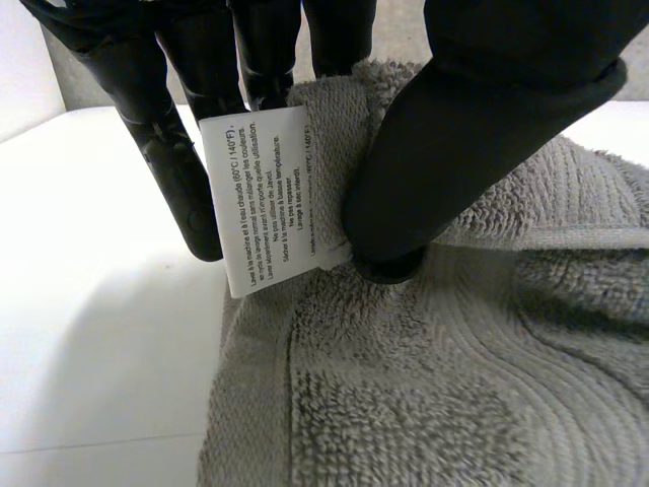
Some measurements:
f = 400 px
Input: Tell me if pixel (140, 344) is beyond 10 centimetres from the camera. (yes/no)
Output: Yes
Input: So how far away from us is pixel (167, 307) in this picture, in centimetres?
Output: Maybe 23 centimetres.
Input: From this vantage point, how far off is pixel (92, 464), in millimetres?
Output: The camera is 162 millimetres from pixel (92, 464).
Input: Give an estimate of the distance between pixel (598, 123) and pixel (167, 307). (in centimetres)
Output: Close to 62 centimetres.
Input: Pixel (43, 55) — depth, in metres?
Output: It's roughly 0.51 metres from the lens.
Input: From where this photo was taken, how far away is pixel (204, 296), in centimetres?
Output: Close to 24 centimetres.
